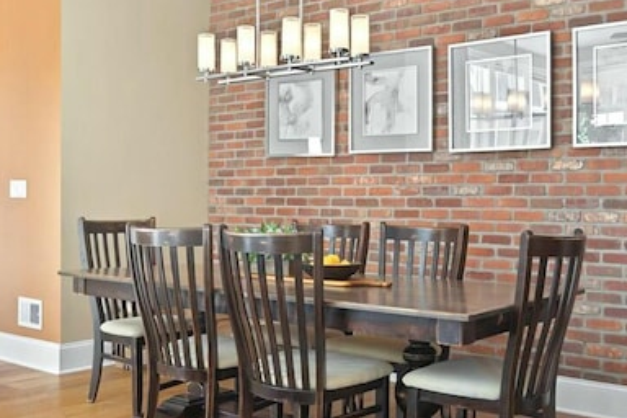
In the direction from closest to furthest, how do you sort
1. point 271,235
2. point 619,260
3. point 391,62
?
1. point 271,235
2. point 619,260
3. point 391,62

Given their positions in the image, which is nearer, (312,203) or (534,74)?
(534,74)

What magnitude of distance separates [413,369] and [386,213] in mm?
1679

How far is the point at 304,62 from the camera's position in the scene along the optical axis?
3.52m

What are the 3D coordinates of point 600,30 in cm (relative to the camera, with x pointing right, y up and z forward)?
(143, 89, 379)

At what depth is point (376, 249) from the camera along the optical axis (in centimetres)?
479

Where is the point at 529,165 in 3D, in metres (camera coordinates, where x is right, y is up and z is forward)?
(1.16, 0.23, 4.09)

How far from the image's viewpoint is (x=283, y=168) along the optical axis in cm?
533

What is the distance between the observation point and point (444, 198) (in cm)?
444

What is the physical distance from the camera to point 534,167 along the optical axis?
4067 mm

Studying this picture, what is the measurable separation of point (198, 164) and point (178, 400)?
2353 mm

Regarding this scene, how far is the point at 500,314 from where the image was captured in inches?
106

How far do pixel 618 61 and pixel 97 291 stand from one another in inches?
110

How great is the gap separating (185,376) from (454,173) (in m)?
1.97

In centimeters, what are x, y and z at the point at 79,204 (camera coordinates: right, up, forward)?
(-149, 3, 497)

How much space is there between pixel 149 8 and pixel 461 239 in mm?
2941

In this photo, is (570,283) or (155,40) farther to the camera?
(155,40)

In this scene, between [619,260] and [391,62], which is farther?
[391,62]

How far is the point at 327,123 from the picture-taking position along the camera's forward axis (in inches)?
198

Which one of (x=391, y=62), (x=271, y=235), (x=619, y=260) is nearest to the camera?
(x=271, y=235)

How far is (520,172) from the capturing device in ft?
13.5

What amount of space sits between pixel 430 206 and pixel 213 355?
182 centimetres

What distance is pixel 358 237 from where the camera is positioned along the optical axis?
13.2ft
